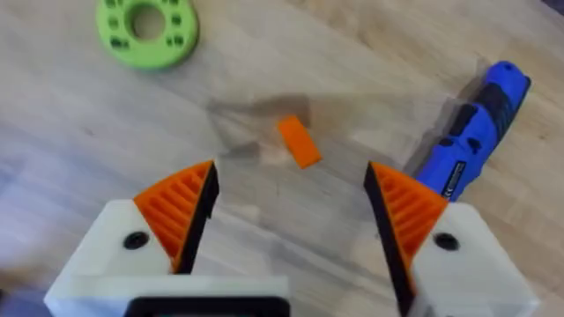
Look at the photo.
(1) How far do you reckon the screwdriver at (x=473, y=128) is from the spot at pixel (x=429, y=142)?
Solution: around 0.05 meters
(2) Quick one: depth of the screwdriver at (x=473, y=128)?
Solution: around 0.33 meters
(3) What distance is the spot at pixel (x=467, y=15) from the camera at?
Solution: around 0.35 meters
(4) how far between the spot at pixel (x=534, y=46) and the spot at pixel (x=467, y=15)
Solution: around 0.09 meters
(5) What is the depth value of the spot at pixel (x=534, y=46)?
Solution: around 0.36 meters
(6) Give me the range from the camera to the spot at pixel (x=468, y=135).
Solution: around 0.33 meters
